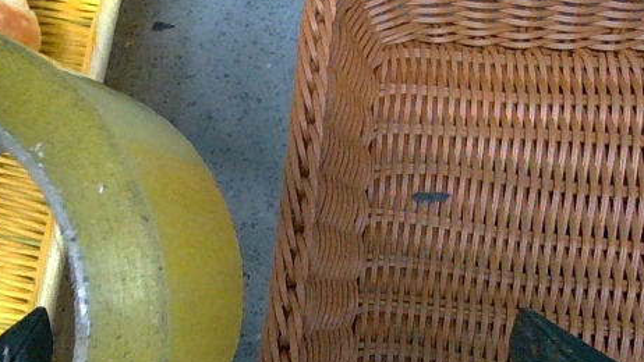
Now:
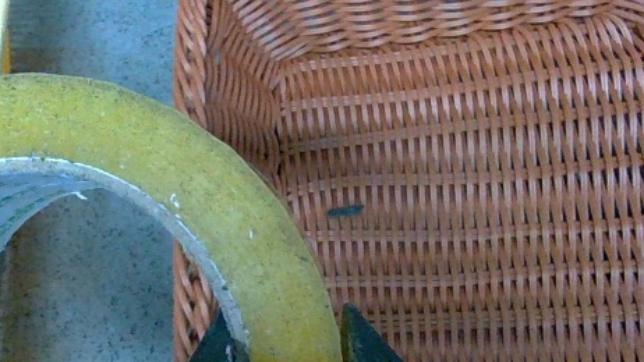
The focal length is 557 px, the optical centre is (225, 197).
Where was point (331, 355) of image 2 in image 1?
moved
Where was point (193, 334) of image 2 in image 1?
[287, 283]
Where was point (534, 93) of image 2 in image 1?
[632, 117]
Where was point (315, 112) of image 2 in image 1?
[414, 98]
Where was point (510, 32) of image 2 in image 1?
[615, 55]
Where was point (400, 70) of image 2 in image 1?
[503, 72]
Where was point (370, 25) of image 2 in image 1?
[481, 24]
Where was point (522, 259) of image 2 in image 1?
[595, 270]
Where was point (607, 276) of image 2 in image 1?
out of view
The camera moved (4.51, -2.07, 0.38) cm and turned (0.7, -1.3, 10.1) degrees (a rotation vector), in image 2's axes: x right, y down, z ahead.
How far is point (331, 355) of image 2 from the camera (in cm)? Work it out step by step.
In image 1: it moved, so can't triangulate
Depth ≈ 8.8 cm
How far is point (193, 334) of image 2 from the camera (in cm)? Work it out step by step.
In image 1: (287, 283)
Lens distortion: small
Without the rotation = (287, 283) rotated by (-0.7, 1.3, -10.1) degrees = (315, 277)
Shift in x = 315 - 193 = 122 px
Pixels from centre = 315 - 225 = 90 px
Depth = (focal length × move right - pixels from centre × move ahead) / shift = (557 × 4.51 - 90 × 0.38) / 122 = (2512.07 - 34.2) / 122 = 2477.87 / 122 = 20.3 cm
